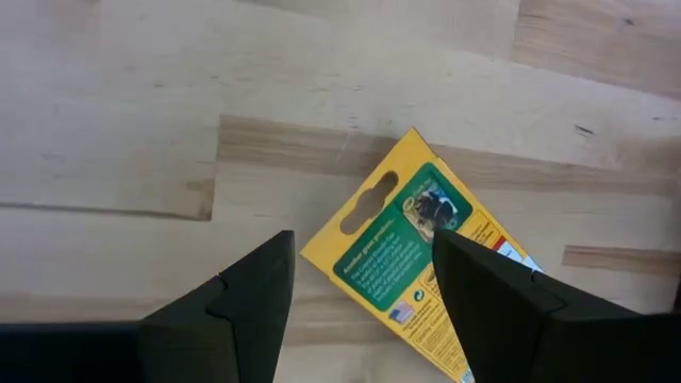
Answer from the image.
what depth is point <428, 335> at About 16.4 cm.
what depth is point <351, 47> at About 14.7 cm.
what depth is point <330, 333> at About 16.4 cm.
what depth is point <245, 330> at About 6.5 cm.
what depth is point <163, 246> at About 14.1 cm.
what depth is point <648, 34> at About 18.1 cm.
